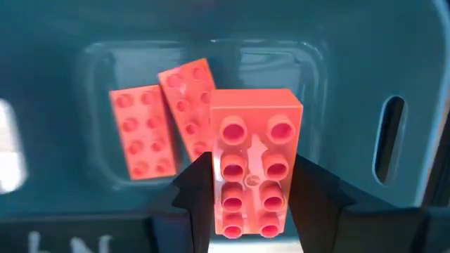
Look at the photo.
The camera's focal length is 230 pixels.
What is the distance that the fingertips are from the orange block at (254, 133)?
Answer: ~1.4 in.
